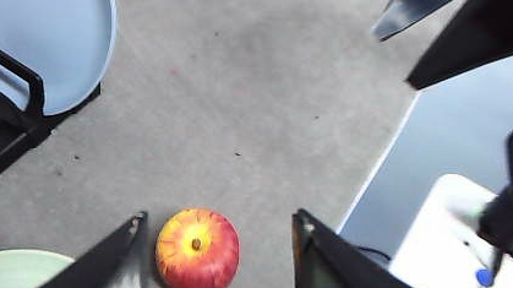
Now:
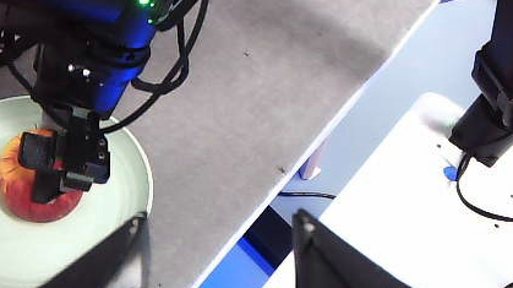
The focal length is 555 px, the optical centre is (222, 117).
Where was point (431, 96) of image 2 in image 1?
[450, 178]
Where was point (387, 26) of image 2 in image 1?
[390, 98]
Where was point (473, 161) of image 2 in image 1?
[506, 257]
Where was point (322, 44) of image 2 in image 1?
[321, 130]
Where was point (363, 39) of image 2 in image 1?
[365, 117]
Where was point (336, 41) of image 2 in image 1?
[336, 123]
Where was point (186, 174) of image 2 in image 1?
out of view
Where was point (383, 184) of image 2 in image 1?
out of view
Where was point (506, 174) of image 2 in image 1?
out of view
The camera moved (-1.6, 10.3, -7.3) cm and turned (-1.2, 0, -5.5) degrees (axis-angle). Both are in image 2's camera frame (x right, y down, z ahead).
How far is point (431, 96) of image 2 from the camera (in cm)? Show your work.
In image 1: (450, 178)
Lens distortion: small
Corrected for the turn = (450, 178) rotated by (1.2, 0, 5.5) degrees = (443, 188)
Disparity in y = 188 - 96 = 92 px
Pixels from centre = 188 - 117 = 71 px
Depth = (focal length · move down - pixels from centre · move ahead) / disparity = (555 · 10.3 - 71 · (-7.3)) / 92 = (5716.5 - (-518.3)) / 92 = 6234.8 / 92 = 67.8 cm
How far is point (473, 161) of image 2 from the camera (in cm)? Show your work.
In image 1: (506, 257)
Lens distortion: small
Corrected for the turn = (506, 257) rotated by (1.2, 0, 5.5) degrees = (490, 271)
Disparity in y = 271 - 161 = 110 px
Pixels from centre = 271 - 117 = 154 px
Depth = (focal length · move down - pixels from centre · move ahead) / disparity = (555 · 10.3 - 154 · (-7.3)) / 110 = (5716.5 - (-1124.2)) / 110 = 6840.7 / 110 = 62.2 cm
